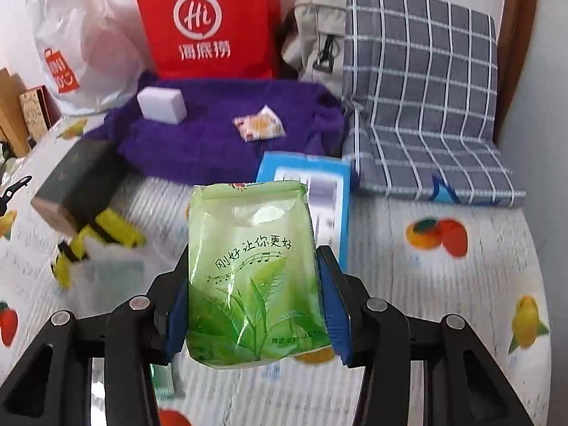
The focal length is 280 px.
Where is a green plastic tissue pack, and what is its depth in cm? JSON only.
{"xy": [254, 301], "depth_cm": 8.9}
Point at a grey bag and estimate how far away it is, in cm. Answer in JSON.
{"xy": [319, 14], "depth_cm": 36.4}
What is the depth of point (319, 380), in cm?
17.8
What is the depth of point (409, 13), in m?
0.289
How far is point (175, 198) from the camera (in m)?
0.326
